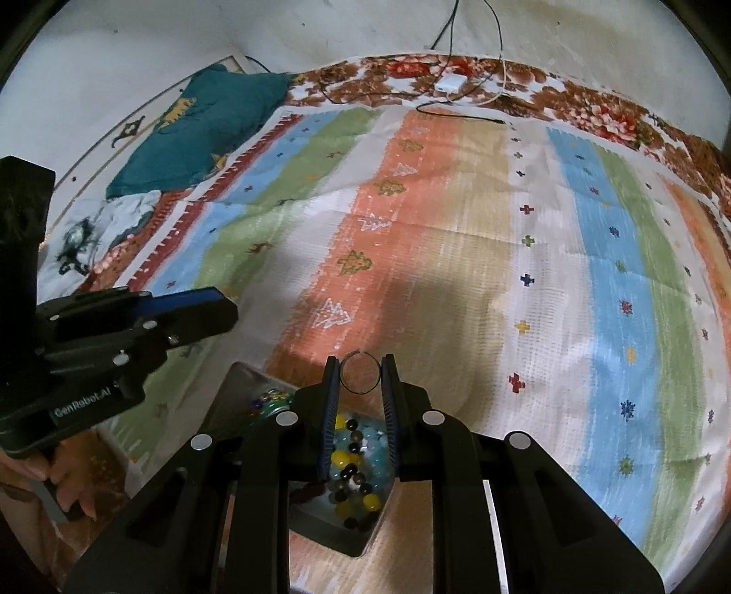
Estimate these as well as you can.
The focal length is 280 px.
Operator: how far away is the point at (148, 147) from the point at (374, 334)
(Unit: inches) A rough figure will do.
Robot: 32 in
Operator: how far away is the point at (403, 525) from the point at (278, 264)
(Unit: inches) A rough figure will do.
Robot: 12 in
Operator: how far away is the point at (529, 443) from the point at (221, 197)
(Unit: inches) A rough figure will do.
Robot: 22 in
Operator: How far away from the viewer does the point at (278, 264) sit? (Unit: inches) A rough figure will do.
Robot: 13 in
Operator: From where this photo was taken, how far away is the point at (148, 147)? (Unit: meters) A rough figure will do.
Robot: 0.53 m
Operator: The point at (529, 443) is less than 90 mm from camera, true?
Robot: Yes
